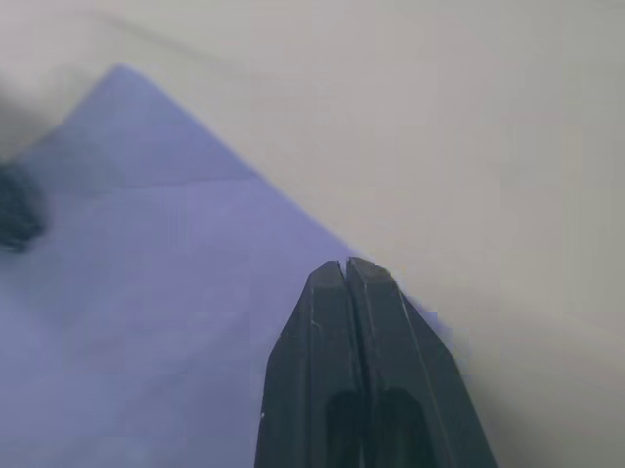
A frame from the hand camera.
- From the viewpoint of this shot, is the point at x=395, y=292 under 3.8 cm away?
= No.
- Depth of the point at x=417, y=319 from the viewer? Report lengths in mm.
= 69
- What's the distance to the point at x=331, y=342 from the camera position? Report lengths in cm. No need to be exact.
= 6
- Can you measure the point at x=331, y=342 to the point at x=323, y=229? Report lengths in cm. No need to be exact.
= 6
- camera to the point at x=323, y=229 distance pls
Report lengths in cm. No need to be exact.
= 12
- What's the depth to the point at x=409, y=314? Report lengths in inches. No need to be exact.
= 3
